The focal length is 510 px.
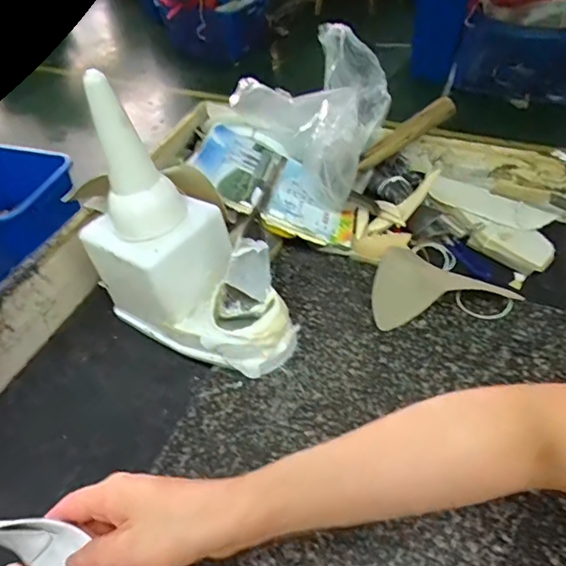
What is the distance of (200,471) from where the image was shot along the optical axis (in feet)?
1.435

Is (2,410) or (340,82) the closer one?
(2,410)

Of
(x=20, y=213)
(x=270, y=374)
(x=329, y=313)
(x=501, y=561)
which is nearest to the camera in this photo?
(x=501, y=561)

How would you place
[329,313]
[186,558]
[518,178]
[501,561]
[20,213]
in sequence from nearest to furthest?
[186,558] < [501,561] < [329,313] < [518,178] < [20,213]

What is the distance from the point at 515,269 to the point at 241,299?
319mm

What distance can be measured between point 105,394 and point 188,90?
2382 millimetres

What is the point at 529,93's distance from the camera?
1686 millimetres

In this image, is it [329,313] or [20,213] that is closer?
[329,313]

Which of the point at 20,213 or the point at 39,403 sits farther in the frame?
the point at 20,213

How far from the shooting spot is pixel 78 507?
0.333 meters

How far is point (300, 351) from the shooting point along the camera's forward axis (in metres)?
0.516

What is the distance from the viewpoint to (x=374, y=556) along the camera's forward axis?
15.09 inches

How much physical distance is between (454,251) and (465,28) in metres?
1.871

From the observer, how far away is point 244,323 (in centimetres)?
51.2

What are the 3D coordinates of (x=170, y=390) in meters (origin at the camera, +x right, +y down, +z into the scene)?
(-0.113, 0.108, 0.515)

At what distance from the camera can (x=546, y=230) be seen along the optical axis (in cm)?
58.8

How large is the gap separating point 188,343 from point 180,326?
21 mm

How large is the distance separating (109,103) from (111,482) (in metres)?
0.294

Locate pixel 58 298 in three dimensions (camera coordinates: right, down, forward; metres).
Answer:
(-0.248, 0.017, 0.564)

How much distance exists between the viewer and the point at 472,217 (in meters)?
0.612

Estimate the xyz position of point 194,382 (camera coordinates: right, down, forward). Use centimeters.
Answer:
(-9.0, 10.2, 51.9)

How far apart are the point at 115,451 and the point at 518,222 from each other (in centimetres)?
49.6

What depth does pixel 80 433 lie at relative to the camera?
48.8 centimetres
